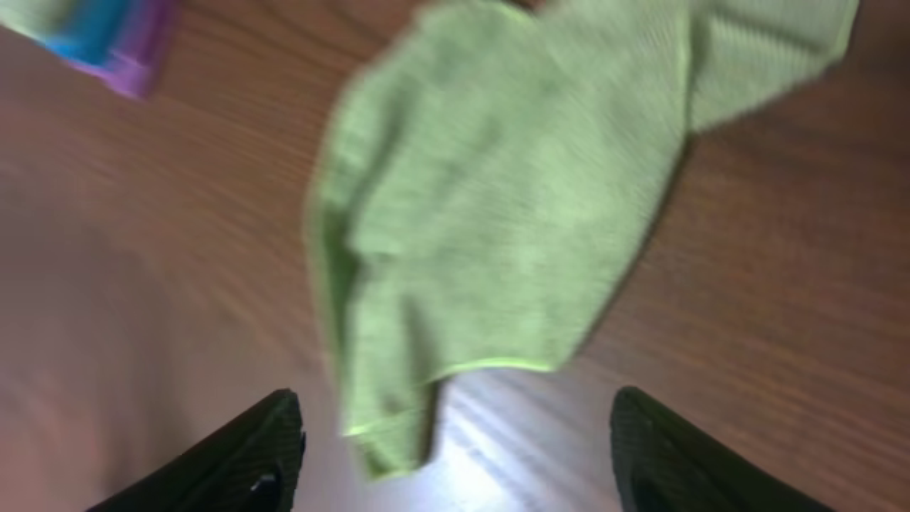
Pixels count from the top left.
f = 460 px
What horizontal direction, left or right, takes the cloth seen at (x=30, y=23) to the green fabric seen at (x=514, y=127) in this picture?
right

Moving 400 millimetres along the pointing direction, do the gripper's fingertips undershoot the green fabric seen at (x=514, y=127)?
no

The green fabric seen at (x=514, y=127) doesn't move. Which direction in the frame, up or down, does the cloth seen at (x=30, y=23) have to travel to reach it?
down

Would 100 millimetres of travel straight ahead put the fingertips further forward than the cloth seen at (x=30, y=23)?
no

